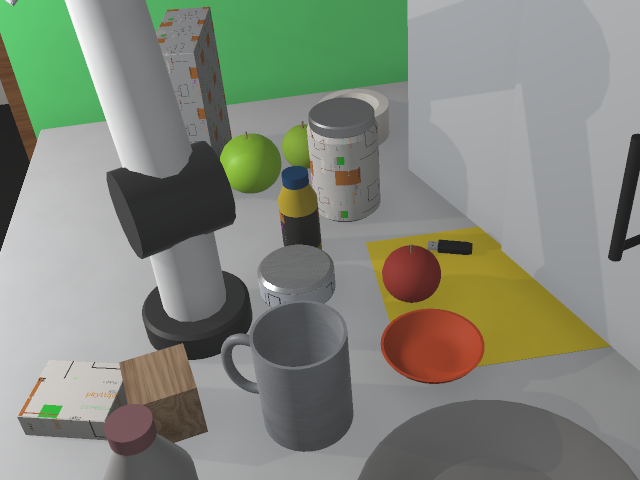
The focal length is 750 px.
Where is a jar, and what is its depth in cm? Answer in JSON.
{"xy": [344, 158], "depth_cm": 88.7}
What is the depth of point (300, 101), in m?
1.227
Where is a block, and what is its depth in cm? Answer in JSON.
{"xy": [166, 392], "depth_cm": 66.3}
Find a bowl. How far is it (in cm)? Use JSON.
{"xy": [432, 345], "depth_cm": 76.1}
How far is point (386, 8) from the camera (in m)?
1.178
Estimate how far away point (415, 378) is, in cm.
70.2
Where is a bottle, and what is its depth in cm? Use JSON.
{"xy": [299, 209], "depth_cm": 84.5}
